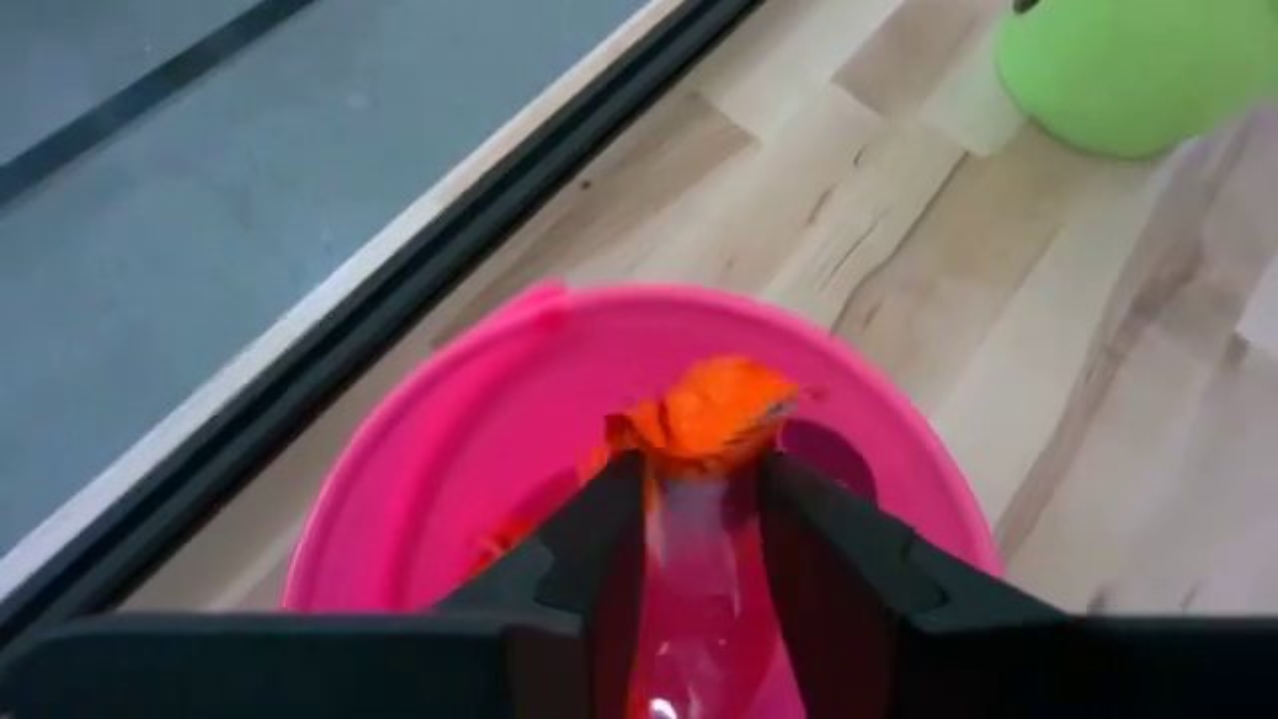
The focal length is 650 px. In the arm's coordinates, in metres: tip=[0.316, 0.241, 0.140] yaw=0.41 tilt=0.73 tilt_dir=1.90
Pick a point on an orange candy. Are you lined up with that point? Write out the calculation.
Orange candy: at (703, 416)
Spot straight below the gripper: (704, 478)
Error right in the picture ≈ -0.002 m
Error up in the picture ≈ 0.008 m
Picture right, in the arm's axes = (cos(yaw), sin(yaw)) = (cos(0.41), sin(0.41)) = (0.917, 0.399)
Picture up, in the arm's axes = (-sin(yaw), cos(yaw)) = (-0.399, 0.917)
Move = error right · picture right + error up · picture up = -0.002 · (0.917, 0.399) + 0.008 · (-0.399, 0.917) = (-0.005, 0.007) m
Goal = tip + move = (0.316, 0.241) + (-0.005, 0.007) = (0.311, 0.248) m
Distance to move = √((-0.005)² + 0.007²) = 0.009 m
Lined up (within 0.02 m)? 0.009 < 0.02, so yes
